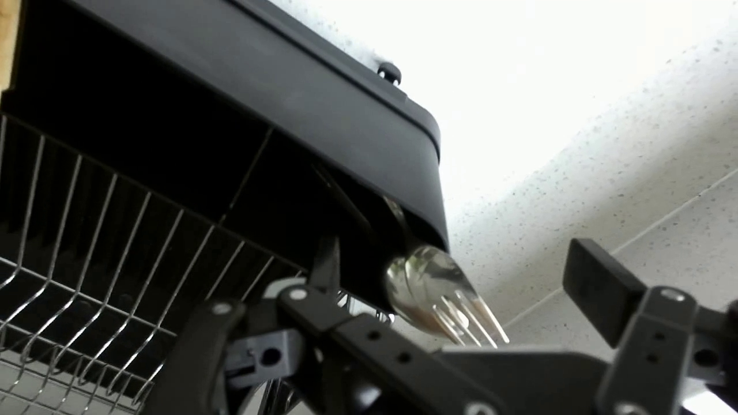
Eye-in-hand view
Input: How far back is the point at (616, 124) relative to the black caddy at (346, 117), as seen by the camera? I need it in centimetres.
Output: 13.8 cm
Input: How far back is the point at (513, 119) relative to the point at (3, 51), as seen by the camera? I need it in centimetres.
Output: 19.5 cm
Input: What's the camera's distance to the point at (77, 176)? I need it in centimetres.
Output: 30.8 cm
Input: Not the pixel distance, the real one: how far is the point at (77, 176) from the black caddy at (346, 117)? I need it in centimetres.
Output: 22.6 cm
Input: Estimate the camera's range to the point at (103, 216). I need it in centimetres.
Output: 32.5 cm
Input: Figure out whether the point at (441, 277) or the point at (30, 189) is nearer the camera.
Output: The point at (441, 277)
